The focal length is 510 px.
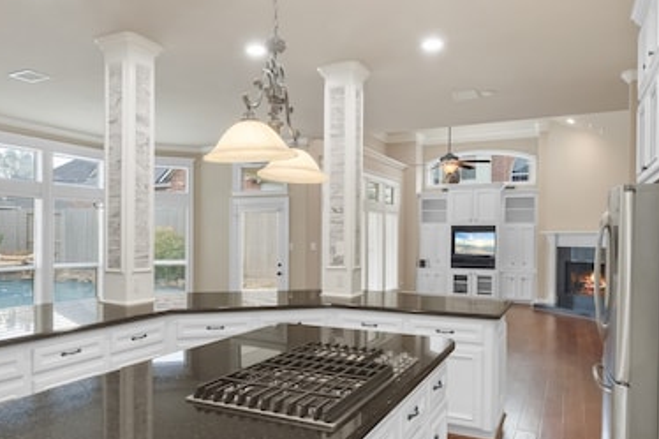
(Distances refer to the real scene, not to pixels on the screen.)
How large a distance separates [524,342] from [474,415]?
3616 millimetres

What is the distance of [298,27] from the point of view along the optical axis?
3.61 m

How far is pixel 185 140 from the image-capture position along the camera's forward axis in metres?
7.94

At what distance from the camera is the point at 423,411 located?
2039mm

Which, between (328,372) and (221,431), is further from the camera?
(328,372)

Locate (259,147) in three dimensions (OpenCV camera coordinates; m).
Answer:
(-0.29, -0.29, 2.11)

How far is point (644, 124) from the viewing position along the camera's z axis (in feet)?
10.2

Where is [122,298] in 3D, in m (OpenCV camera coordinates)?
(-1.51, 0.58, 3.65)

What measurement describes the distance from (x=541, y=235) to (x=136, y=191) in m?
8.40

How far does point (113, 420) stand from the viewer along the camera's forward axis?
1.38 meters

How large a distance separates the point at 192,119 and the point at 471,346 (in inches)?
179

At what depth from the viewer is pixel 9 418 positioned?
1.37 meters

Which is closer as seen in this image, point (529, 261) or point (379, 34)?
point (379, 34)

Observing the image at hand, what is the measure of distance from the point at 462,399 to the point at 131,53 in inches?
135

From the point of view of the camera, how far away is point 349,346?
2.22 m

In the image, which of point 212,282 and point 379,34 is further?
point 212,282

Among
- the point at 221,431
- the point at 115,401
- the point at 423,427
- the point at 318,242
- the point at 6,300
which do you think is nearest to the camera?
the point at 221,431

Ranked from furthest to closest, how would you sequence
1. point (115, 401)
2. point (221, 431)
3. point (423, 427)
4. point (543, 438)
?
point (543, 438) > point (423, 427) > point (115, 401) > point (221, 431)

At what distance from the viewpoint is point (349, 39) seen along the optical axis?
3.83 metres

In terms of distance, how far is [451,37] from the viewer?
12.5 ft

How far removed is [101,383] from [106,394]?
0.42 ft

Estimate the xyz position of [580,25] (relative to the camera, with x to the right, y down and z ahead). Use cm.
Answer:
(172, -132, 359)

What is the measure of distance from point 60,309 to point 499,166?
9.14 m
